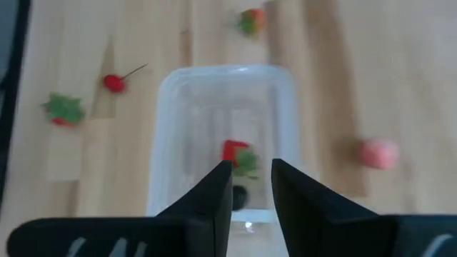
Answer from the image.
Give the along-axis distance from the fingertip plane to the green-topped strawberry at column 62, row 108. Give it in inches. 6.1 in
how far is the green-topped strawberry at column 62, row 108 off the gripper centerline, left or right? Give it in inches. Left: 8.0 in
